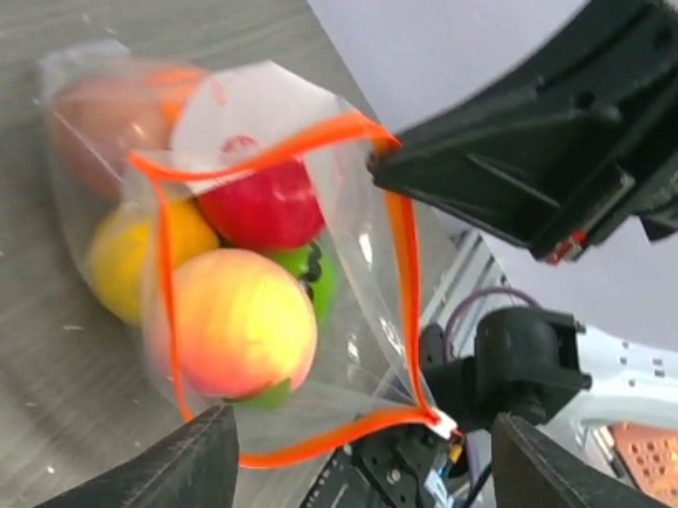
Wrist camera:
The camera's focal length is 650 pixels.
Query: side-to-side offset of the yellow fruit at 116,267 from fingertips
Answer in meters. Number only. Positive means right.
Result: -0.126
Query: gripper pushed 0.4 meters where it points... still short of the green fruit at 311,267?
Result: No
Query: Lateral offset direction of the green fruit at 311,267 relative to the TCP: left or right?
Result: left
